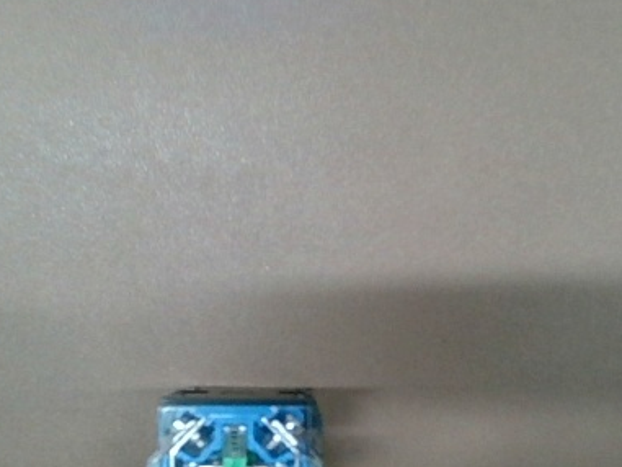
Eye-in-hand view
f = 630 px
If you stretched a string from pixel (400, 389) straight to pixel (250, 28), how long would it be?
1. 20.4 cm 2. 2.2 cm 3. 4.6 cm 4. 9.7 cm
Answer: 4. 9.7 cm
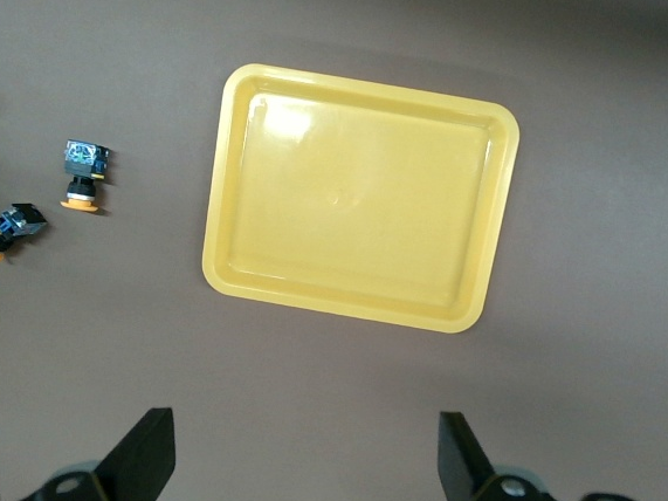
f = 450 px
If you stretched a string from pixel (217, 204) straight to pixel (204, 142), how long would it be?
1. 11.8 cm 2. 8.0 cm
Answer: 2. 8.0 cm
